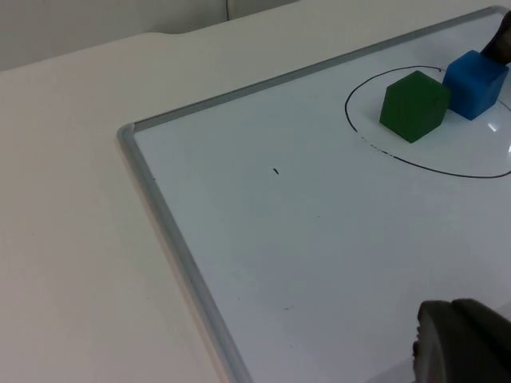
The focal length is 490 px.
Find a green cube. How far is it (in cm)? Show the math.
Location: (416, 104)
Opposite edges: (397, 133), (431, 78)
Apparent span = sqrt((431 - 397)^2 + (133 - 78)^2) = 65 px
Actual span ≈ 6.8 cm
Distance = focal length * actual span / apparent span = 490 * 6.8 / 65 = 51.3 cm
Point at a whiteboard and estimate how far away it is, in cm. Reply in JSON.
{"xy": [313, 227], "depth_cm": 47.7}
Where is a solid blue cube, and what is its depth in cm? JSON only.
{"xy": [474, 79], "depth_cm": 53.6}
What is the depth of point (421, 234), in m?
0.468
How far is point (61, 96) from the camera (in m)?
0.623
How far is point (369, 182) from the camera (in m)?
0.513
